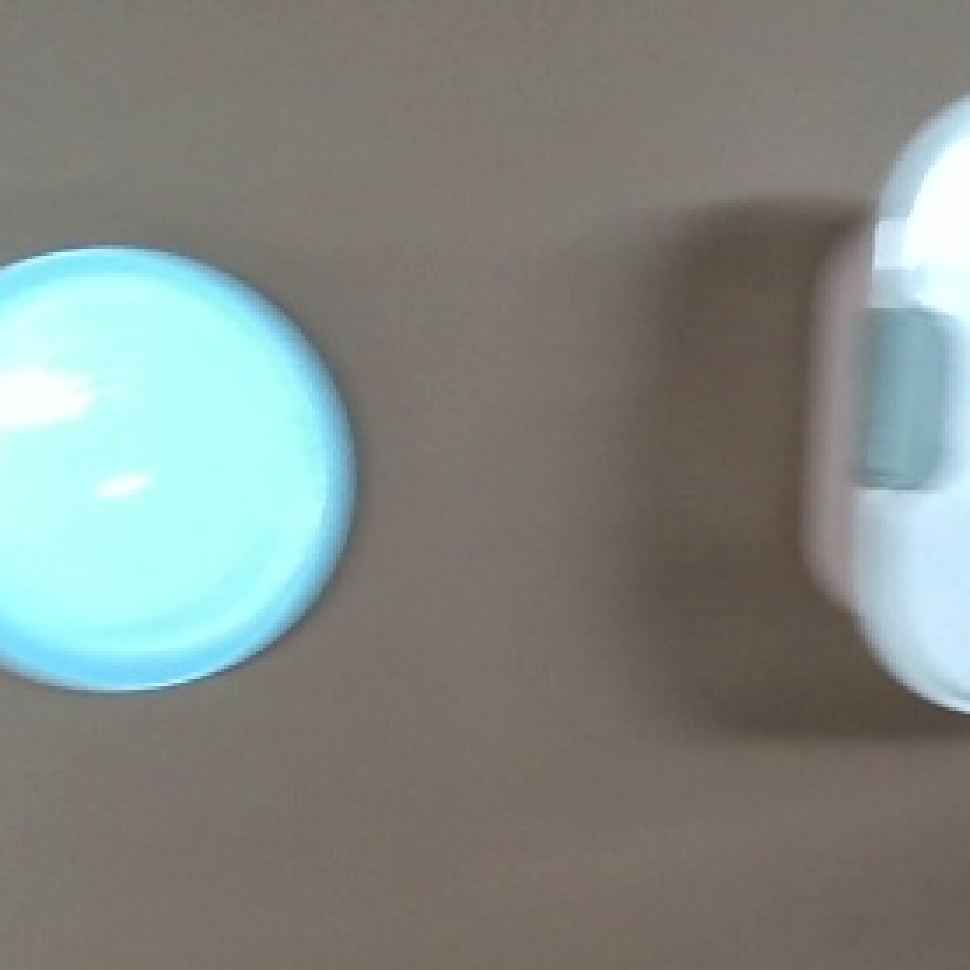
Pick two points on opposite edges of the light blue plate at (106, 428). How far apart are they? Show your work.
Physical span ≈ 18.5 cm
Edges: (112, 250), (112, 688)
Span in pixels = 688 − 250 = 438 px
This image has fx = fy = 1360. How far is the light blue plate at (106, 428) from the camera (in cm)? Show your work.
Depth = focal length × physical span / span in pixels = 1360 × 18.5 / 438 = 57.4 cm
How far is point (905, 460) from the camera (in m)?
0.502
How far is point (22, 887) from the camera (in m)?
0.610
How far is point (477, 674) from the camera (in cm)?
64.0
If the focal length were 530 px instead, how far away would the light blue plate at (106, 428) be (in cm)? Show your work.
Depth = focal length × physical span / span in pixels = 530 × 18.5 / 438 = 22.4 cm
